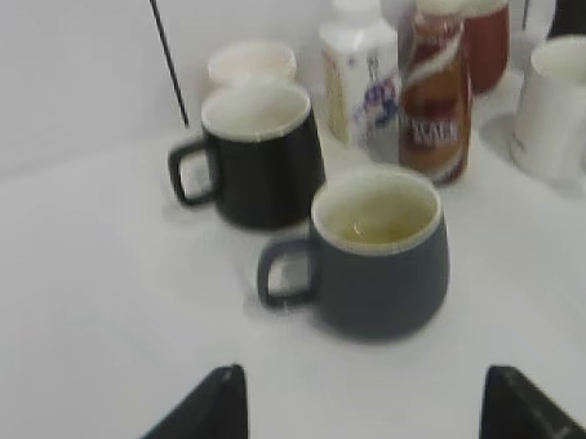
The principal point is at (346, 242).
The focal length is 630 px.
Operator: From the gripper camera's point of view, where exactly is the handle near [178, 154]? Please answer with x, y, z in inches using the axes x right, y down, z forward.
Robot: (-4.6, -2.4, 17.7)
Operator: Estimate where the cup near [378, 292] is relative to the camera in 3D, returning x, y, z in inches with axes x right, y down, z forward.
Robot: (0.7, 1.1, 14.3)
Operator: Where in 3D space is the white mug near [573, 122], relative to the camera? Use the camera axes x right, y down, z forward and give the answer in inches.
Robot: (6.6, -3.5, 18.6)
